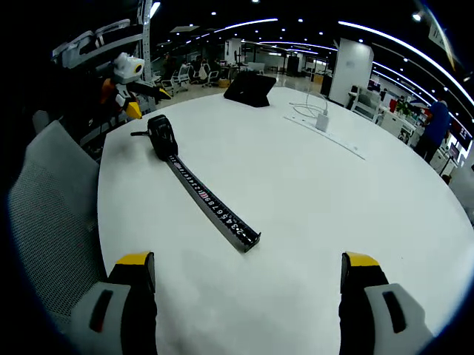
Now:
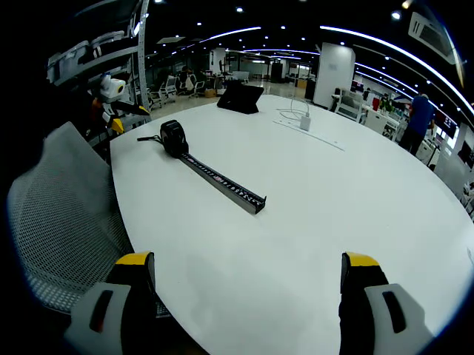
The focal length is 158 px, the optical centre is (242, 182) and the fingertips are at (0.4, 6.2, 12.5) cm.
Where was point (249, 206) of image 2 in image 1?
[238, 241]
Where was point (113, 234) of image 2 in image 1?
[87, 244]
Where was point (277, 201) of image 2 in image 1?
[276, 221]
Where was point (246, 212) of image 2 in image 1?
[233, 248]
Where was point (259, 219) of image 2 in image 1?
[249, 259]
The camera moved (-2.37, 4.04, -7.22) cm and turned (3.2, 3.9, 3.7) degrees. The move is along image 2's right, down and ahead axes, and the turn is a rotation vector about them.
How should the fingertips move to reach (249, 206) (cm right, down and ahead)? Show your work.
In image 1: (238, 241)
Lens distortion: small
Without the rotation = (238, 241) rotated by (-3.2, -3.9, -3.7) degrees = (231, 252)
Shift in y = 252 - 206 = 46 px
Pixels from centre = 252 - 182 = 70 px
Depth = (focal length * move down - pixels from centre * move ahead) / shift = (158 * 4.04 - 70 * (-7.22)) / 46 = (638.32 - (-505.4)) / 46 = 1143.72 / 46 = 24.9 cm
Right of the camera = (x - centre x) * depth / focal length = (249 - 242) * 24.9 / 158 = 1.1 cm
Down from the camera = (y - centre y) * depth / focal length = (206 - 182) * 24.9 / 158 = 3.8 cm
Offset = (right, down, depth) - fingertips = (1.1, 3.8, 24.9) - (0.4, 6.2, 12.5) = (0.7, -2.4, 12.4) cm
Between the fingers? no
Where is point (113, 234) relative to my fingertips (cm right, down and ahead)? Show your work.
In image 1: (87, 244)
Lens distortion: too large to triangulate
Estimated depth ≈ 19.7 cm
Right of the camera ≈ -22.8 cm
Down from the camera ≈ 9.4 cm
Offset = (right, down, depth) - fingertips = (-22.8, 9.4, 19.7) - (0.4, 6.2, 12.5) = (-23.2, 3.2, 7.2) cm
Between the fingers? no
